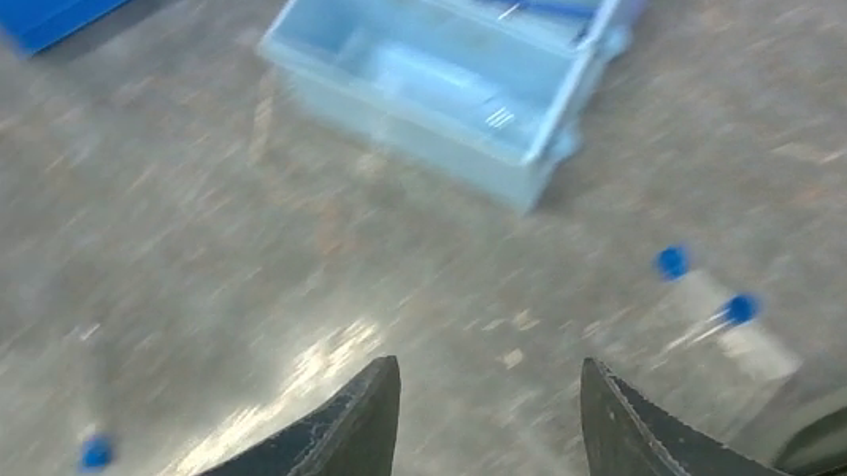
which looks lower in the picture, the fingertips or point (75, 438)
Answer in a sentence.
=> In the picture, point (75, 438) appears lower than the fingertips.
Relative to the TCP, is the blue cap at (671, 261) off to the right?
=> Yes.
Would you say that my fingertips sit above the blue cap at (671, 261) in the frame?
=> No.
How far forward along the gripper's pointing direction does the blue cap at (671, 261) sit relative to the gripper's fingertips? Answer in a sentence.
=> The gripper's remaining advance to be level with the blue cap at (671, 261) is 18 cm.
